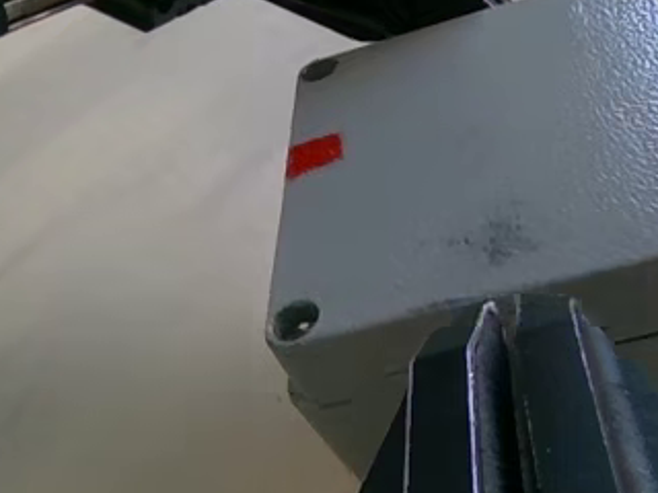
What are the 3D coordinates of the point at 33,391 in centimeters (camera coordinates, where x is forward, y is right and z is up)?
(23.6, -8.1, -4.1)

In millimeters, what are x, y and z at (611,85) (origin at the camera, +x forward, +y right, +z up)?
(128, 46, 27)

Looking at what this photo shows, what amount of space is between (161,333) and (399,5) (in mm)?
118

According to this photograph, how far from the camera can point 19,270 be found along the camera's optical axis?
0.279 m

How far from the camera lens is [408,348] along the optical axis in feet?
0.377

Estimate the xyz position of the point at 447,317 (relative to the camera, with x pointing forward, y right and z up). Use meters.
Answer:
(0.110, 0.017, -0.010)

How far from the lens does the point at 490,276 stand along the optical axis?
11.0 centimetres

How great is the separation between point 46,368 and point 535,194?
0.170m

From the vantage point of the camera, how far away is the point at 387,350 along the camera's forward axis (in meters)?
0.116

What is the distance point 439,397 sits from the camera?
7.5 centimetres

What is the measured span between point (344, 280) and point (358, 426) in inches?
0.98

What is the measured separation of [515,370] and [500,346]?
0.043 feet

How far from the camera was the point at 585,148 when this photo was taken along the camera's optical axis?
12.0 centimetres

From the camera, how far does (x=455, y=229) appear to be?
4.70 inches

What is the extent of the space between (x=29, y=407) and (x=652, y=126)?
0.184m

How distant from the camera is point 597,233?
0.351 ft

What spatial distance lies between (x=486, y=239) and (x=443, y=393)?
44mm

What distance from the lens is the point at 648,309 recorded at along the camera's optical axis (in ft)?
0.345
